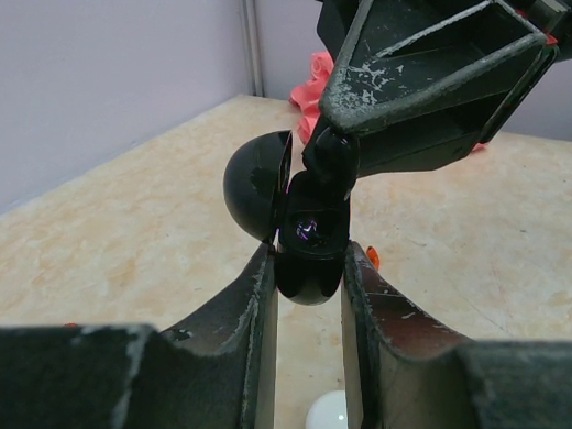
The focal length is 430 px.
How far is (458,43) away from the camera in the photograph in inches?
5.66

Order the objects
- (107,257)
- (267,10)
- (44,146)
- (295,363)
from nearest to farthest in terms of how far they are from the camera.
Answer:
(295,363) < (107,257) < (44,146) < (267,10)

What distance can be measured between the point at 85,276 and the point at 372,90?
43.8cm

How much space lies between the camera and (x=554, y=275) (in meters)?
0.41

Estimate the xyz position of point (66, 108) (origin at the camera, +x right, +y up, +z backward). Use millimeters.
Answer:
(-324, 157, -643)

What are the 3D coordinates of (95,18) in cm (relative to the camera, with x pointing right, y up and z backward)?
(-28.3, 29.2, -63.8)

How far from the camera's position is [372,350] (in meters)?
0.07

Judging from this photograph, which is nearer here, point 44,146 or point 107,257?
point 107,257

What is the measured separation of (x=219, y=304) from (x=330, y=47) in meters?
0.15

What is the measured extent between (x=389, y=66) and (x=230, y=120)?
2.375 feet

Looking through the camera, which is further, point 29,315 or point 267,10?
point 267,10

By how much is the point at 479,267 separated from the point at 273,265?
0.37 metres

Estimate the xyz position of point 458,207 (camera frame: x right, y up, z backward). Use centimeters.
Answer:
(21.5, 0.9, -52.4)

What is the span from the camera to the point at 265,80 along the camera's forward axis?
97.6cm

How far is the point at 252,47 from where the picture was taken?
0.93 m

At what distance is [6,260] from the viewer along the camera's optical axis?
511 mm

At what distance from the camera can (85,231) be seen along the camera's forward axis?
547mm

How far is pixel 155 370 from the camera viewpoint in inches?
1.62

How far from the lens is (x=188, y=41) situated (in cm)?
80.1

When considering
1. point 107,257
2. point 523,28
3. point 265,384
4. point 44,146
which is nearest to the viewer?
point 265,384

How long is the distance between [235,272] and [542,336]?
29.3 cm

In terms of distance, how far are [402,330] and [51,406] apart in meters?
0.06

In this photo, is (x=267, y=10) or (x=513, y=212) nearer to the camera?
(x=513, y=212)
